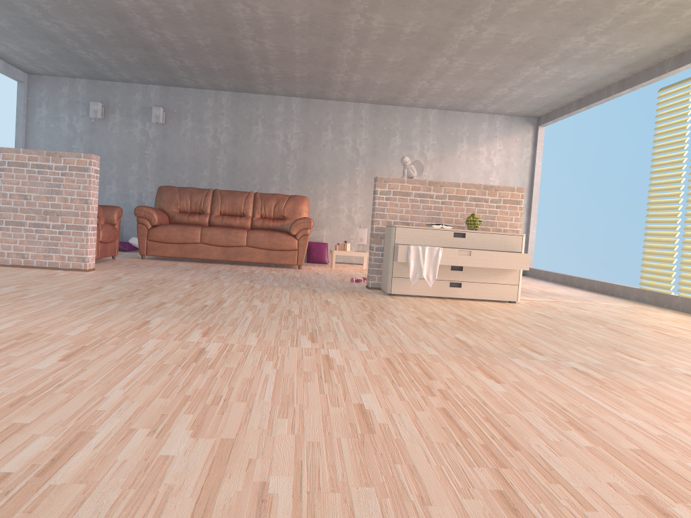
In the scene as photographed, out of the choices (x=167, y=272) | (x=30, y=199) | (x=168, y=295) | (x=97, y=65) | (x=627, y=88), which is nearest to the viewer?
(x=168, y=295)

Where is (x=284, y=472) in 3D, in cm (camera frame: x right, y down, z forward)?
(-14, 48, 135)

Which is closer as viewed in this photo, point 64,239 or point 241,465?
point 241,465

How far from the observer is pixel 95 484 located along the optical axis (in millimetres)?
1223

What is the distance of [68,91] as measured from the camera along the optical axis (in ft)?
28.9

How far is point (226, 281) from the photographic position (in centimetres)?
539

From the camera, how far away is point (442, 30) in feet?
18.5

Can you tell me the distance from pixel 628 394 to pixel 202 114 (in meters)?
7.88

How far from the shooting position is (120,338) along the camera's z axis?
2.66 metres

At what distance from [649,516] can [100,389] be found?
1.54m

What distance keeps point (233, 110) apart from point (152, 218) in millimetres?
2527

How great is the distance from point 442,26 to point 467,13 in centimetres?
41

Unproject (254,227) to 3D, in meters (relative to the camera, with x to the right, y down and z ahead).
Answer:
(-1.22, -0.42, 7.97)

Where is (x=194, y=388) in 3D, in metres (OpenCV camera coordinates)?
(-0.50, 0.42, 1.96)

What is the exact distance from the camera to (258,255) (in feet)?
24.3

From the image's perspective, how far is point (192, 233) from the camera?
7.32m

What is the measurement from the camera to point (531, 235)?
30.6ft

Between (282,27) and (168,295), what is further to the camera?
(282,27)

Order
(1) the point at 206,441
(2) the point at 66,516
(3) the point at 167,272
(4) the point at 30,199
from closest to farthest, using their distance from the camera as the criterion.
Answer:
1. (2) the point at 66,516
2. (1) the point at 206,441
3. (4) the point at 30,199
4. (3) the point at 167,272

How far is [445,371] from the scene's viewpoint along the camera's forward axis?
96.2 inches

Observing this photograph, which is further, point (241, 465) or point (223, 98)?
point (223, 98)

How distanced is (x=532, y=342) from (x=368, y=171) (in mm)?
6185

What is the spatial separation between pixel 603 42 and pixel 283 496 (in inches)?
225
